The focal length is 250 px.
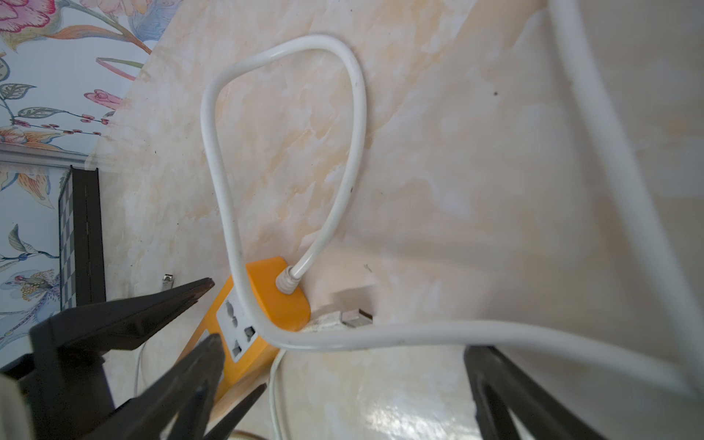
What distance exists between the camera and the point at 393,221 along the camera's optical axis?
0.417 feet

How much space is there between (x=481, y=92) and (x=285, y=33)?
0.146 metres

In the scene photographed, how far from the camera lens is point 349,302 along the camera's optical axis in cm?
14.2

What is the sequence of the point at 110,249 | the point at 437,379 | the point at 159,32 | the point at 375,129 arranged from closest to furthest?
the point at 437,379 → the point at 375,129 → the point at 159,32 → the point at 110,249

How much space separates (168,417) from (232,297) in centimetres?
8.8

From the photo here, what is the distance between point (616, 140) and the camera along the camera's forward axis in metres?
0.082

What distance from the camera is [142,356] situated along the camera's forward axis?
1.076ft

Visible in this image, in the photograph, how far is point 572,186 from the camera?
0.087m

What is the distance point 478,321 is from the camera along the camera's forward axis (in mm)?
103

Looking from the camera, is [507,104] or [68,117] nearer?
[507,104]

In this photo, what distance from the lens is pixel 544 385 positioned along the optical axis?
9.1cm

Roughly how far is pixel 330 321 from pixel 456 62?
0.464ft

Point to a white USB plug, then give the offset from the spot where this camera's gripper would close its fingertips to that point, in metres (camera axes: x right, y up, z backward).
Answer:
(356, 316), offset (0.006, -0.003, -0.039)

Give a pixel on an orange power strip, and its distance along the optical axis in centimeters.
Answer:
(283, 305), 14.4 centimeters

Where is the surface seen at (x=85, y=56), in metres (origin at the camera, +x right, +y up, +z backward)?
(-0.383, 0.213, -0.363)

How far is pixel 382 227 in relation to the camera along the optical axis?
0.429ft

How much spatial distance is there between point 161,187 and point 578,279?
383mm

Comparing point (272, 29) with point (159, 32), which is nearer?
point (272, 29)

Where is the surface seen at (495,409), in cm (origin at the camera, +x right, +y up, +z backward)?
(4.9, -6.0, -8.0)
